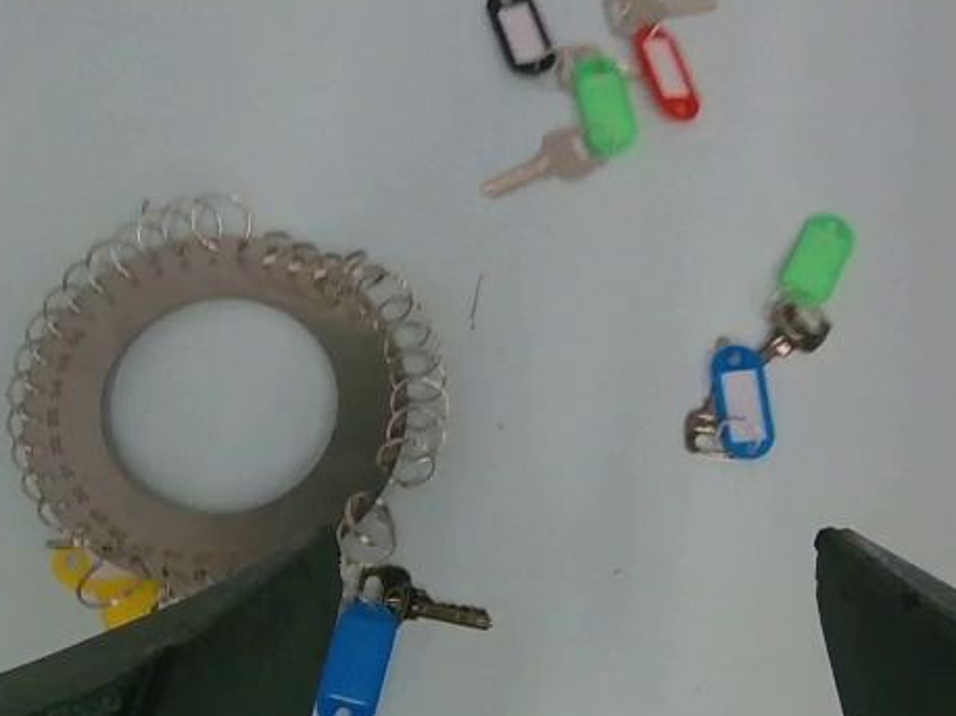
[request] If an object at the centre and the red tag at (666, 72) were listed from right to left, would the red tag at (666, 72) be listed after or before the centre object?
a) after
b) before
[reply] b
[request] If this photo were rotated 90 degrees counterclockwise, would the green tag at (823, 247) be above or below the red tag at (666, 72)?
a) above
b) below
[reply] a
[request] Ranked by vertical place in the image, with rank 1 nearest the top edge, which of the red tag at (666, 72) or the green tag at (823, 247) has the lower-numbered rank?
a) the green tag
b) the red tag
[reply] b
